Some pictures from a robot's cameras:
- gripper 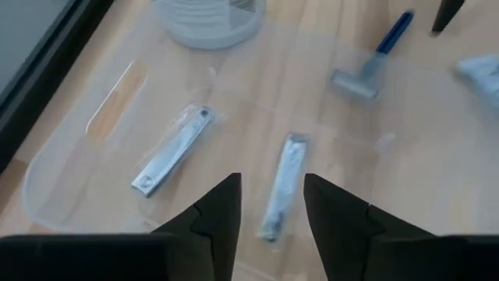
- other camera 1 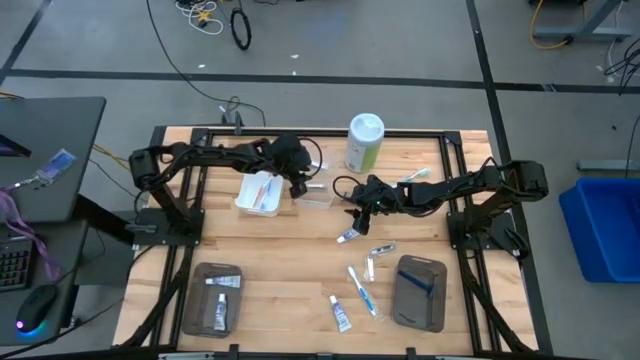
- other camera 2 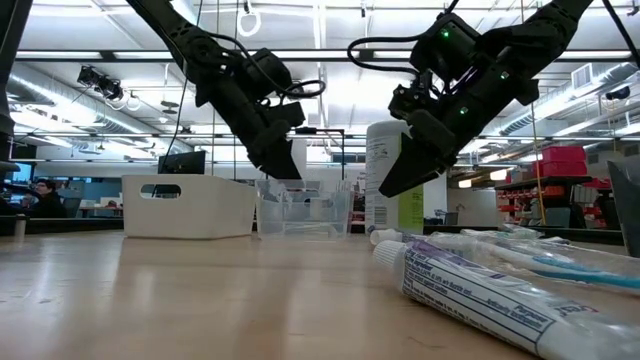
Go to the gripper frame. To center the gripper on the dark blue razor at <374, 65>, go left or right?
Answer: right
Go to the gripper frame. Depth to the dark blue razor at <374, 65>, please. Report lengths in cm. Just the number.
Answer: 22.5
